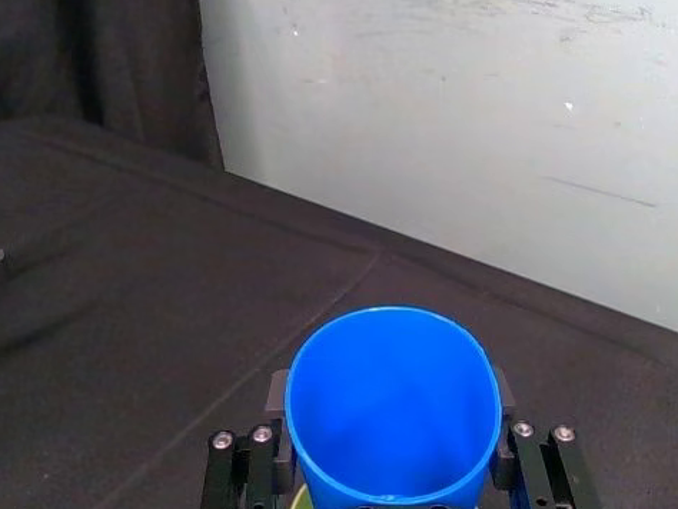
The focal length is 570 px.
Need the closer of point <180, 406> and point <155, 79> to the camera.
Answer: point <180, 406>
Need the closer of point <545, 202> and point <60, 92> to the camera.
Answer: point <545, 202>
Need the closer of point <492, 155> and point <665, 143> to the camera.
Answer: point <665, 143>
